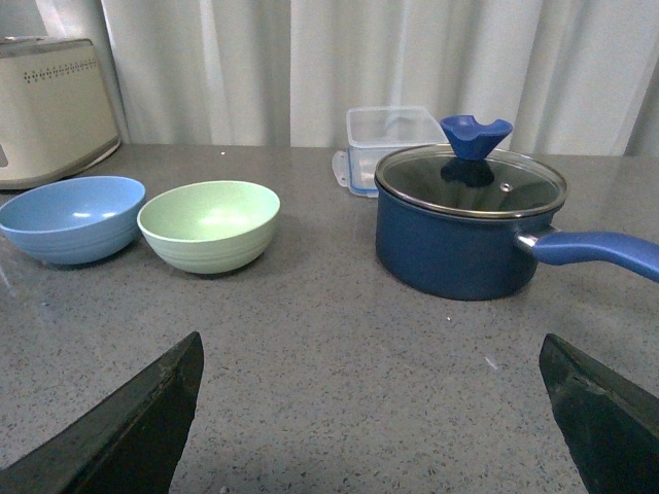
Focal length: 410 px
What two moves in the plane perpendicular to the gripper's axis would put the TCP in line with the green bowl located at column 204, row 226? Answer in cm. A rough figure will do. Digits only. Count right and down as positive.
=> -15, 13
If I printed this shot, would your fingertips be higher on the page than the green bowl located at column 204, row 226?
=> no
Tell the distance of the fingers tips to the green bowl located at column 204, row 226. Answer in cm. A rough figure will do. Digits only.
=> 38
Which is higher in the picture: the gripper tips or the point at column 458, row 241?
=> the point at column 458, row 241
